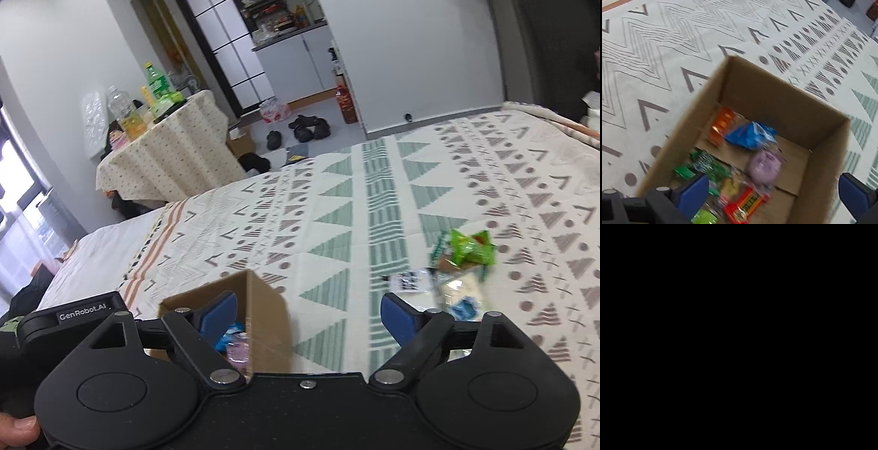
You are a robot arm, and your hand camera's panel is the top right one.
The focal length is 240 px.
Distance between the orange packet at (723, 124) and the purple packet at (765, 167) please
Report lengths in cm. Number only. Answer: 6.7
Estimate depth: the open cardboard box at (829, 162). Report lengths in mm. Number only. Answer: 242
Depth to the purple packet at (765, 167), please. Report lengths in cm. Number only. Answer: 25.7
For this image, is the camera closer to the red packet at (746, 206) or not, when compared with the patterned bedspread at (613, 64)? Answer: Yes.
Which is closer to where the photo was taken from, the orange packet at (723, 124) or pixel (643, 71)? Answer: orange packet at (723, 124)
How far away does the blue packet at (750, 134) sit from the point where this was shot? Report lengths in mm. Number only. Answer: 274
